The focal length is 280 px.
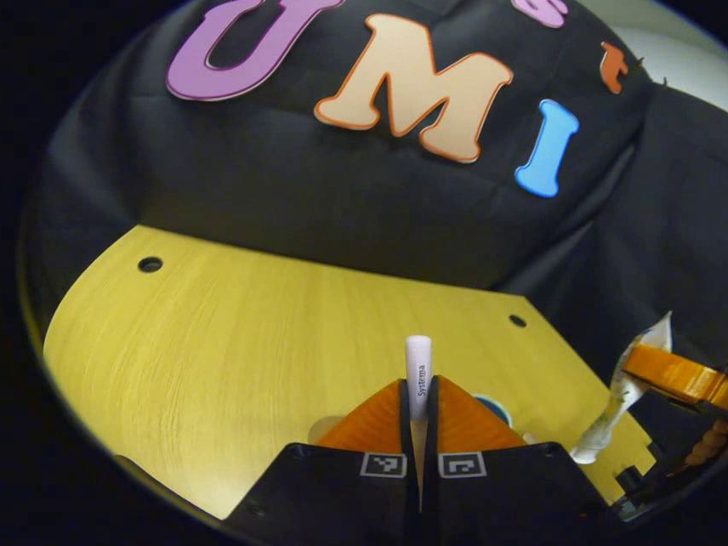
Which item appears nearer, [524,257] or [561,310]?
[524,257]

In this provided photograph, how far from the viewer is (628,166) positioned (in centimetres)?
50.8

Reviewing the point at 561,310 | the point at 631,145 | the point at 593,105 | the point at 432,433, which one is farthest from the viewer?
the point at 561,310

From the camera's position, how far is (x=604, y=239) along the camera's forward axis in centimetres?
63.9

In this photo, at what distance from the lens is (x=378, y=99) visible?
0.390 m

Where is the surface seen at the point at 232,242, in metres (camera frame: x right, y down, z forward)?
(-0.286, -0.070, 0.536)

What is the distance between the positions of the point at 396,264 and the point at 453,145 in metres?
0.323

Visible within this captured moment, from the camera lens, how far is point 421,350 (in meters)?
0.125

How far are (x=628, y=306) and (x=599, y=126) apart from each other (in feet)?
2.108

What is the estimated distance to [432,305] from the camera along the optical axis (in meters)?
0.602

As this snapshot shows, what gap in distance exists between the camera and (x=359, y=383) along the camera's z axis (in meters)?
0.358

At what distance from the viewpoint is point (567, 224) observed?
634mm

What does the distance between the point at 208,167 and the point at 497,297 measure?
826 millimetres

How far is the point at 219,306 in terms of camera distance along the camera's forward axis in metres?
0.404

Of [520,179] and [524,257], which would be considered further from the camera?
[524,257]

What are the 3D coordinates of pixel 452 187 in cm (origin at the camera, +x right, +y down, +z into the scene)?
(17.7, -20.4, 52.0)

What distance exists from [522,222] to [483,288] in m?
0.248

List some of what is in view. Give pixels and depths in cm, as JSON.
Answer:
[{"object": "desk", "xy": [236, 338], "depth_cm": 36.2}]
